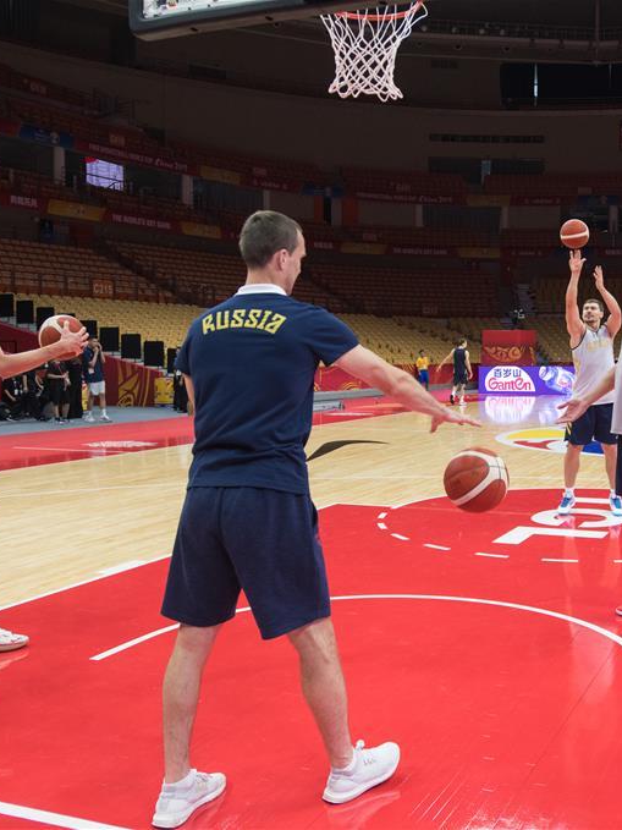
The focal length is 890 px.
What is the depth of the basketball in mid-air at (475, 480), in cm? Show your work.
Opposite edges: (442, 480), (509, 480)
Real size ≈ 28.3 cm
Size in pixels = 509 − 442 = 67 px
Distance = focal length × real size / size in pixels = 890 × 28.3 / 67 = 375.9 cm
